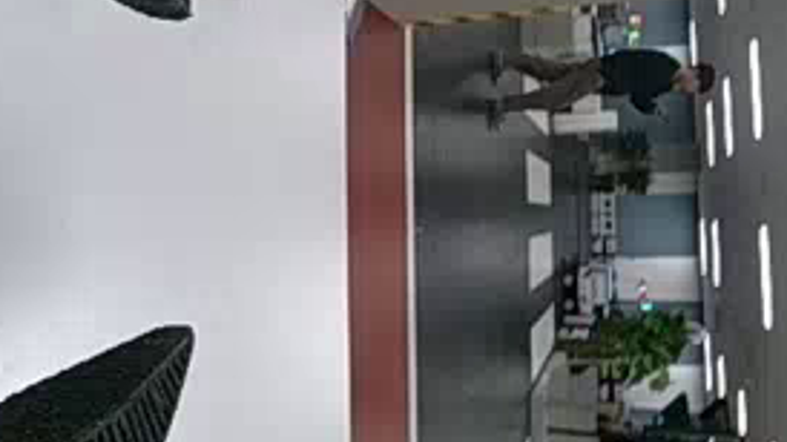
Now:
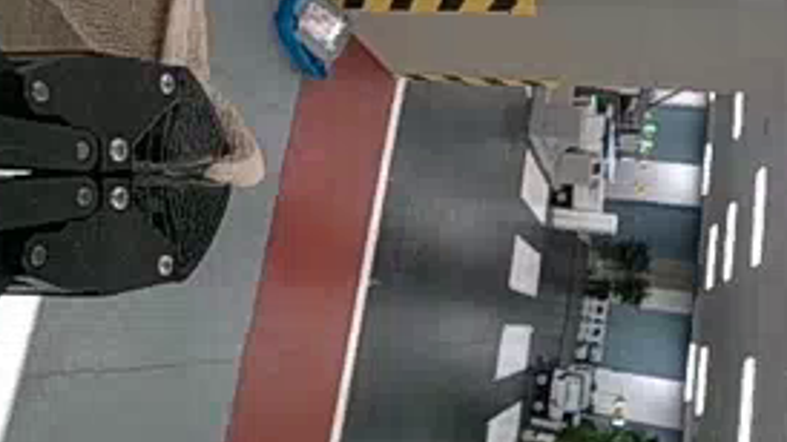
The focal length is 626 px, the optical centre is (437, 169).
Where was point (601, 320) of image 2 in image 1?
[611, 212]
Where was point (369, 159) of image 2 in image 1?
[394, 113]
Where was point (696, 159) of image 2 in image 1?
[681, 39]
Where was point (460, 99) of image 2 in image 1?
[458, 31]
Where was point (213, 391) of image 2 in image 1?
hidden
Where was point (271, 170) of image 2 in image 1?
hidden
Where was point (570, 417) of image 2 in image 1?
[599, 309]
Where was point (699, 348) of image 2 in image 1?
[709, 223]
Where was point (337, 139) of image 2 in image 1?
[365, 102]
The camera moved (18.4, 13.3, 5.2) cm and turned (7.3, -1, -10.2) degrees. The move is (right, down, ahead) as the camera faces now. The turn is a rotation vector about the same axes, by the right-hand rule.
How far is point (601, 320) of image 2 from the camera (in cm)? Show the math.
Same point in image 1: (611, 212)
Lens distortion: small
Corrected for the turn = (611, 212) rotated by (-7.3, 1, 10.2) degrees = (609, 325)
Disparity in x = 609 - 601 = 8 px, too small to triangulate
Depth by eye ≈ 1357.4 cm
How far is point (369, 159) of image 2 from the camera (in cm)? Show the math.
Same point in image 1: (394, 113)
Lens distortion: small
Corrected for the turn = (394, 113) rotated by (-7.3, 1, 10.2) degrees = (409, 187)
Disparity in x = 409 - 369 = 40 px
Pixels from centre = 409 - 437 = -28 px
Depth = (focal length * move right - pixels from centre * move ahead) / disparity = (626 * 18.4 - (-28) * 5.2) / 40 = (11518.4 - (-145.6)) / 40 = 11664 / 40 = 291.6 cm
